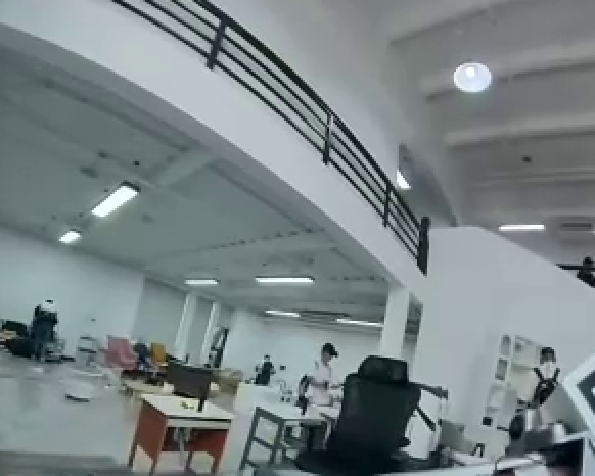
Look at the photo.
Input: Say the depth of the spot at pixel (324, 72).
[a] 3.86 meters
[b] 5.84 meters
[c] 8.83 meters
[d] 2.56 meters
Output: [a] 3.86 meters
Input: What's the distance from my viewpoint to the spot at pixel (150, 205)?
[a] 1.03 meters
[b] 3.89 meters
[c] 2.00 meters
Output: [b] 3.89 meters
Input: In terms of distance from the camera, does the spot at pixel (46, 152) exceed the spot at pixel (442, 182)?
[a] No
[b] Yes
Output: [a] No
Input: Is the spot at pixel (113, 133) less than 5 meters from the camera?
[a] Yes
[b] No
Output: [a] Yes
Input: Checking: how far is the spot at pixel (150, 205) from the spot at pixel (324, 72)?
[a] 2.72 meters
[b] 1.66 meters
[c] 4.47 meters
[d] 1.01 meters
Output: [a] 2.72 meters
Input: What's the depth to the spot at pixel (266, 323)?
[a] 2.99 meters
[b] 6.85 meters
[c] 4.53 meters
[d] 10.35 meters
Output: [b] 6.85 meters
